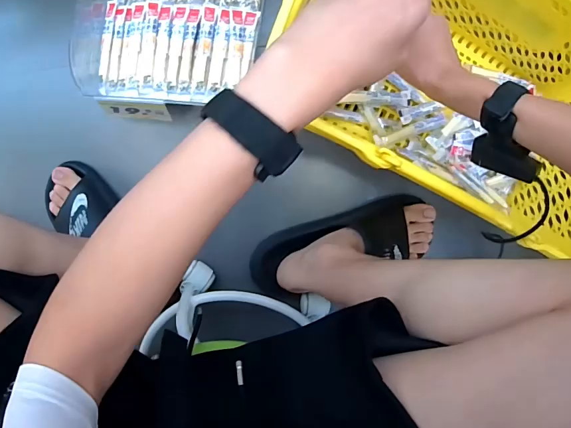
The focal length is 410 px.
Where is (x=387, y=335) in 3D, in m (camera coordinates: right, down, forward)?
(0.090, 0.108, 0.345)

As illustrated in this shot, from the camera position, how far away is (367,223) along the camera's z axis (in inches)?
22.35

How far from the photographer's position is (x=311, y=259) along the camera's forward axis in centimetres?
53.3

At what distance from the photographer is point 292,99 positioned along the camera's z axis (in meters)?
0.232

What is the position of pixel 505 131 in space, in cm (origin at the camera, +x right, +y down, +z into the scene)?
(18.4, -6.7, 30.1)

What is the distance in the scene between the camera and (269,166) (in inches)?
9.26

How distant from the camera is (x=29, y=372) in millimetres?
207

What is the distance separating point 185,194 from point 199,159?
2.2 centimetres

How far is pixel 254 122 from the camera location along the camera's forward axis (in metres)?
0.228

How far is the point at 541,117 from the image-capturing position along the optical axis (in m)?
0.270

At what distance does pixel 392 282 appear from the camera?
0.390 metres

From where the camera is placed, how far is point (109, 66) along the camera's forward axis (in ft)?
1.714

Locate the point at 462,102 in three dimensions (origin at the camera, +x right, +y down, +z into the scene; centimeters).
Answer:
(15.7, -9.8, 33.0)

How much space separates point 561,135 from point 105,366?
36.8cm
